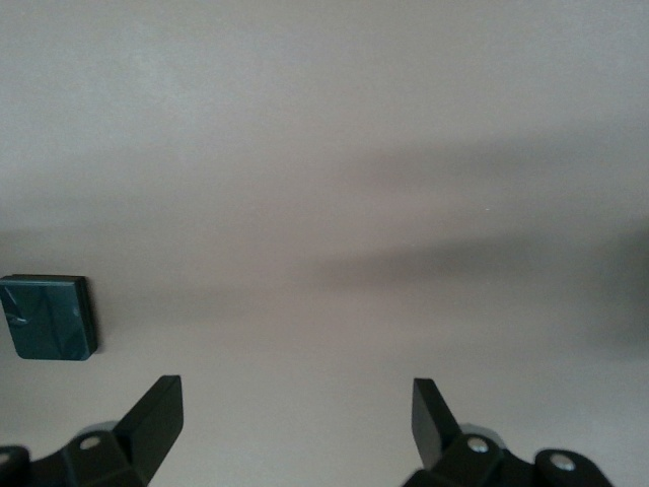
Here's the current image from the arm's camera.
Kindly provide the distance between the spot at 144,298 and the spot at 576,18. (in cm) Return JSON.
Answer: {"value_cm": 42.6}
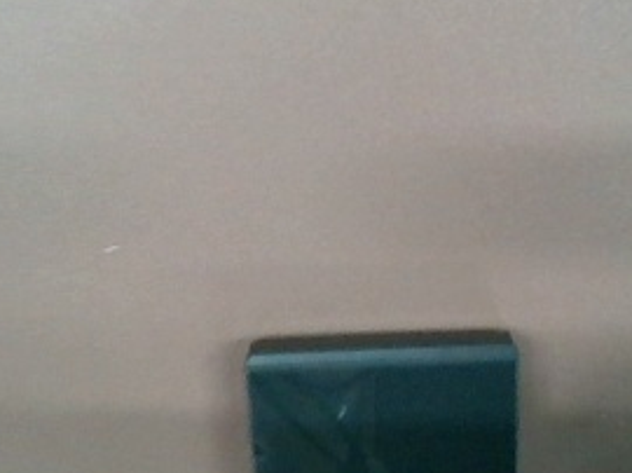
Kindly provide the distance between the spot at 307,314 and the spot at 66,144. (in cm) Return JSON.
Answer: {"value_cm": 7.9}
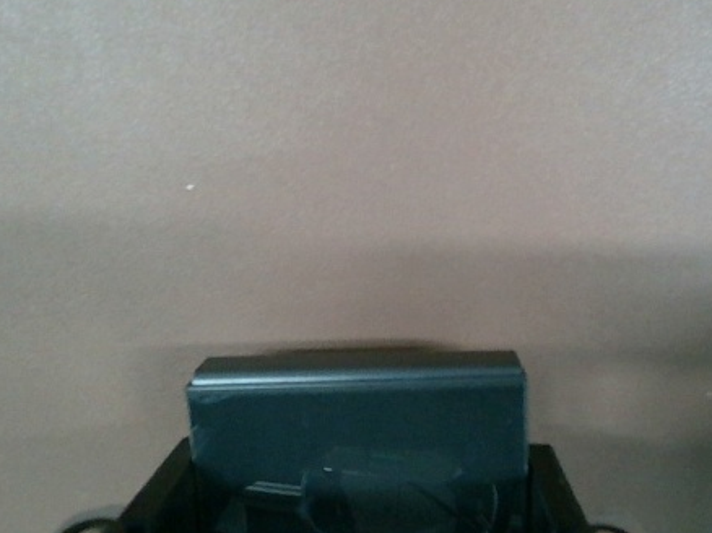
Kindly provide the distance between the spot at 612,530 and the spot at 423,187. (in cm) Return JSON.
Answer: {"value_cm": 8.9}
